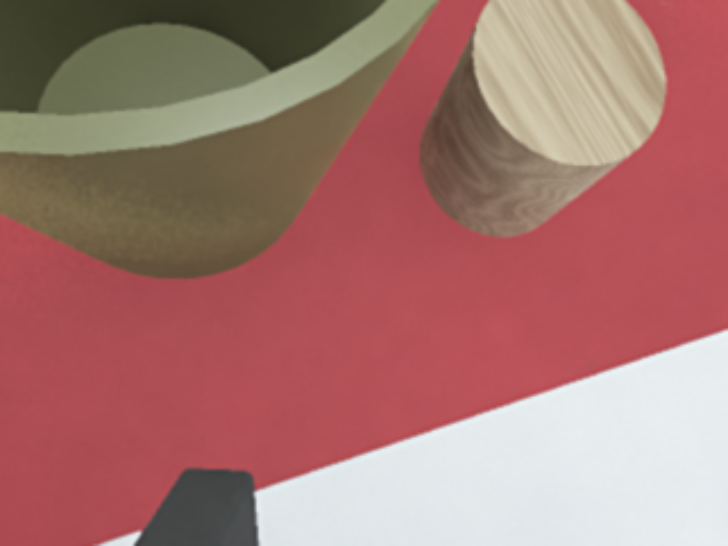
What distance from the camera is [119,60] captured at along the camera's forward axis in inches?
5.52

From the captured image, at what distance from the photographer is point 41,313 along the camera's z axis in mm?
130

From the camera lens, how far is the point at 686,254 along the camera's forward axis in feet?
0.505

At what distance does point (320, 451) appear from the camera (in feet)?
0.427

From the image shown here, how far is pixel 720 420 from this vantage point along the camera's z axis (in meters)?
0.145

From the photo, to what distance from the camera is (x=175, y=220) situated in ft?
0.257

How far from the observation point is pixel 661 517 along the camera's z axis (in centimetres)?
13.7

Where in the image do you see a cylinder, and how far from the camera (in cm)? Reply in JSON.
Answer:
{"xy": [540, 103], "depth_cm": 11.1}

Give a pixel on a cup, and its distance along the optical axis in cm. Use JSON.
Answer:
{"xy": [128, 44], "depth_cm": 14.1}
